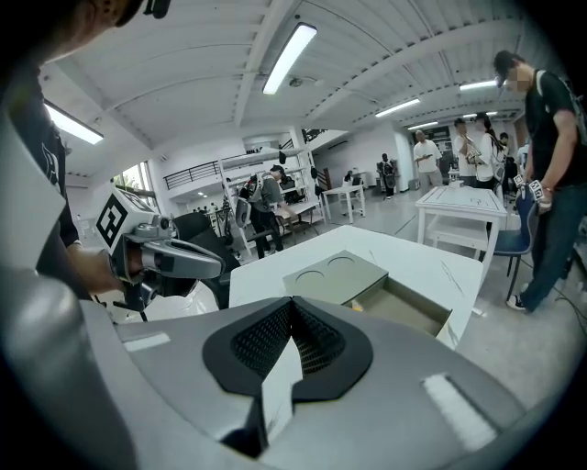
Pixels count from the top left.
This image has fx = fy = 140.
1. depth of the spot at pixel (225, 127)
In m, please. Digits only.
2.53
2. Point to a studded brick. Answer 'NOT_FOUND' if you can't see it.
NOT_FOUND
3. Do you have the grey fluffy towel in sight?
No
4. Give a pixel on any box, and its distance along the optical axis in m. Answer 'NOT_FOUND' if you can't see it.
(345, 274), 0.35 meters
